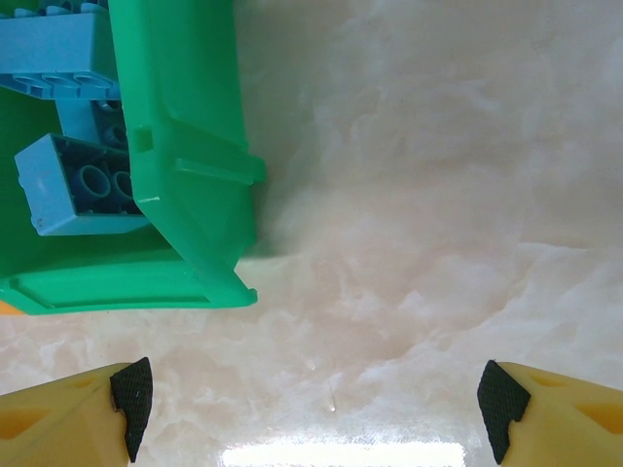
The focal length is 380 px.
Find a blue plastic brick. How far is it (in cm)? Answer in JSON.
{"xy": [74, 182], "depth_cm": 13.5}
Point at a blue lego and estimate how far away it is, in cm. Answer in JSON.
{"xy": [93, 122], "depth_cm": 16.4}
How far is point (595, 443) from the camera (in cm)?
5.8
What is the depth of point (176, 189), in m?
0.109
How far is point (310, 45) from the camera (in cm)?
16.9
